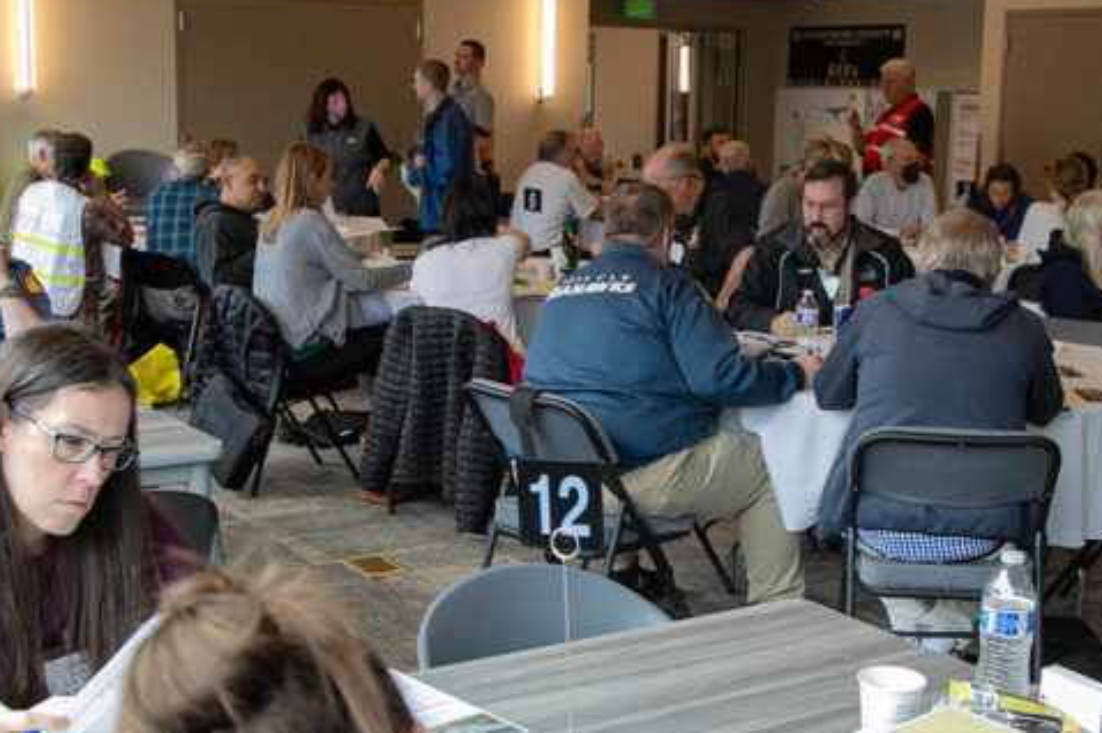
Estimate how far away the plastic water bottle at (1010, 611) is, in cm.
240.0
